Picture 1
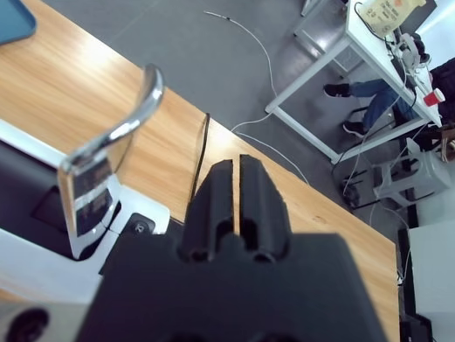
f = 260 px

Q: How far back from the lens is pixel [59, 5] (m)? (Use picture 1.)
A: 1.37 meters
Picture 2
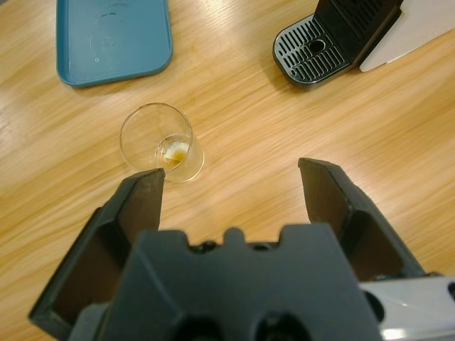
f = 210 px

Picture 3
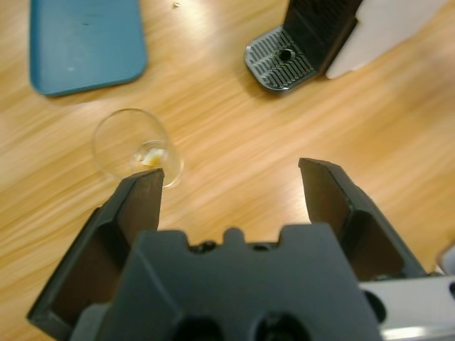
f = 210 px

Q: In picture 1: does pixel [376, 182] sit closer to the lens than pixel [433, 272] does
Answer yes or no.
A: no
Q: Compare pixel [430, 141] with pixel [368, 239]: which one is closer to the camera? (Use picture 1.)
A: pixel [368, 239]
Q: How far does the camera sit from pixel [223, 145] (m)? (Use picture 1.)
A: 0.57 meters
